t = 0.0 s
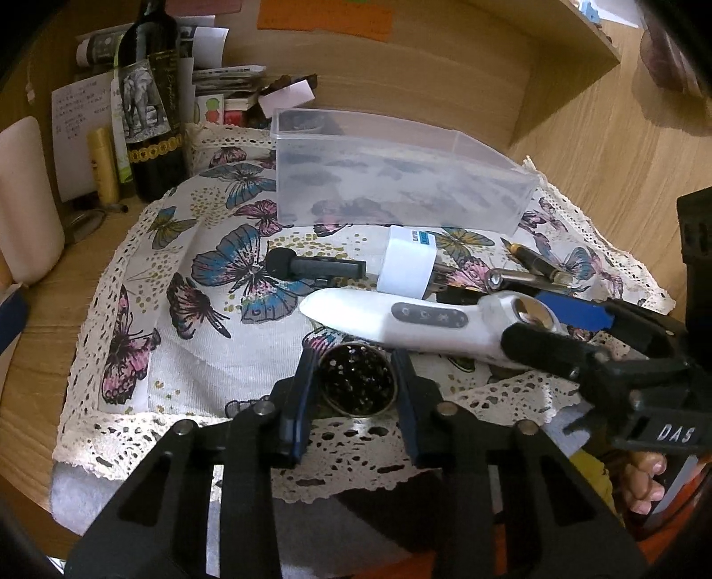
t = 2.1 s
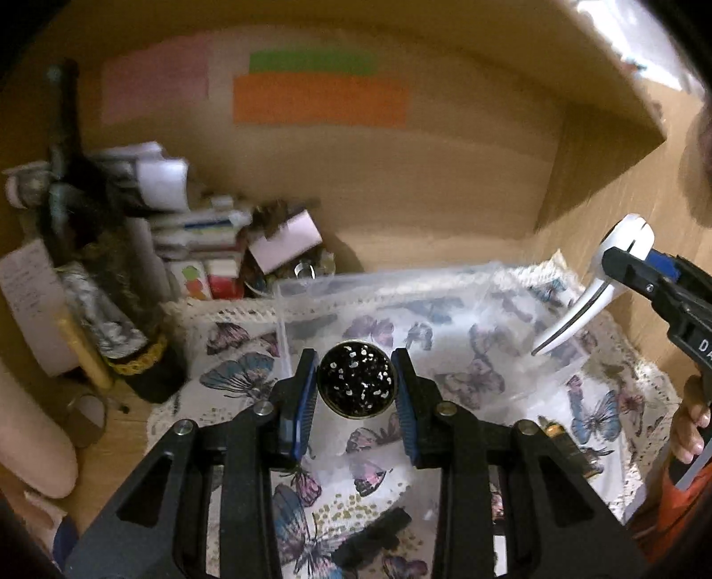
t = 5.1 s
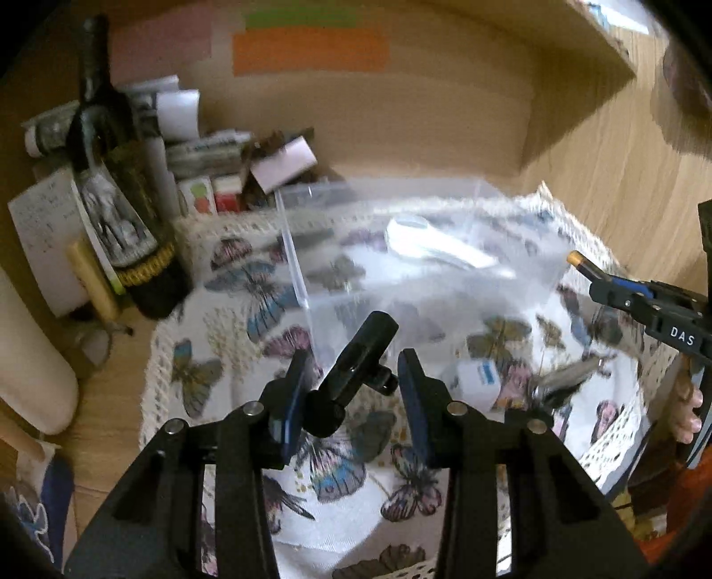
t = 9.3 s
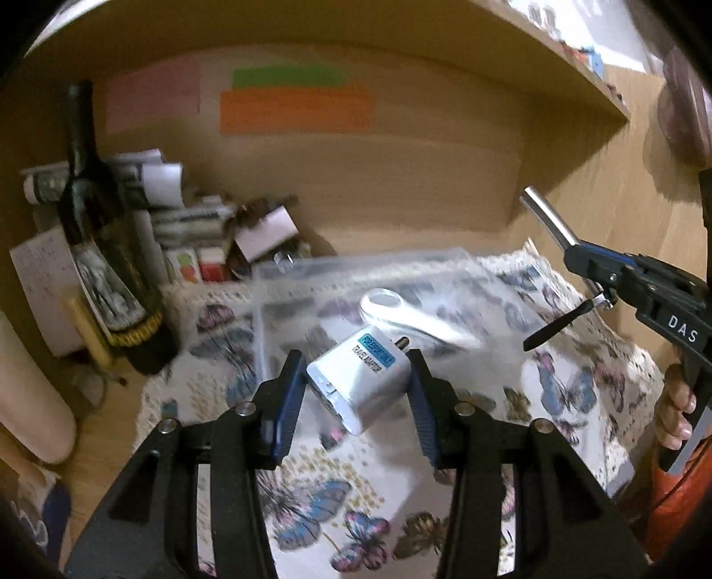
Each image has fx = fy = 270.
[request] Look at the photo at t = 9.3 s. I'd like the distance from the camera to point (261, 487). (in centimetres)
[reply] 15.3 cm
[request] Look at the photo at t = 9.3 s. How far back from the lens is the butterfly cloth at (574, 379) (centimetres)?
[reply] 24.1 cm
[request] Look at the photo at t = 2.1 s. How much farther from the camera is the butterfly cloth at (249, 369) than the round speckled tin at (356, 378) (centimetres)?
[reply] 12.0 cm
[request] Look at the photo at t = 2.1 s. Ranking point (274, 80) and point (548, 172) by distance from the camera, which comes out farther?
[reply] point (548, 172)
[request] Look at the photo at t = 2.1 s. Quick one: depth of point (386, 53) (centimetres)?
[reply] 22.9 cm
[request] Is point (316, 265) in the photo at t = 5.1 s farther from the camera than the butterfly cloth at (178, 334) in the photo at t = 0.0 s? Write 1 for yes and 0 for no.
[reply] 1
